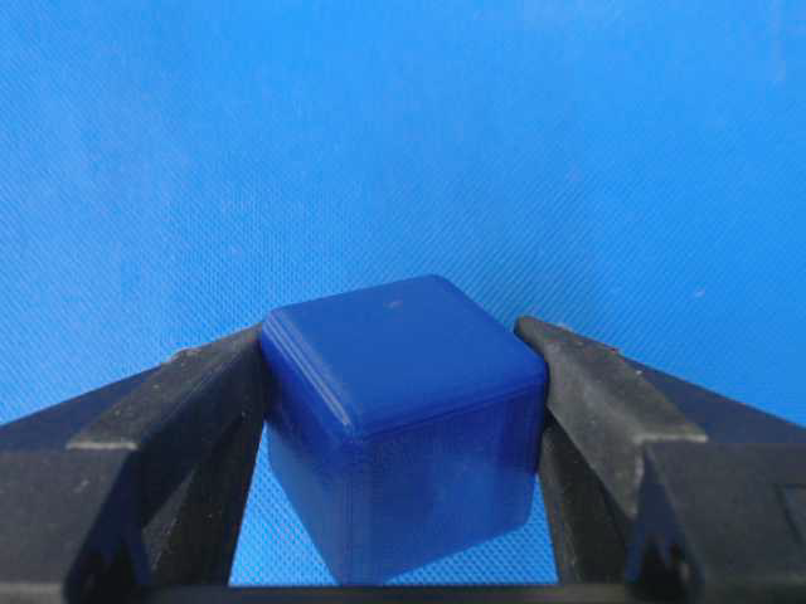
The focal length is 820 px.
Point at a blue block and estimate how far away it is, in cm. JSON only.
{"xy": [403, 417], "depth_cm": 11.7}
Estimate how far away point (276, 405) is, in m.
0.138
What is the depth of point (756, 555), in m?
0.078
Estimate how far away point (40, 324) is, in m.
0.221
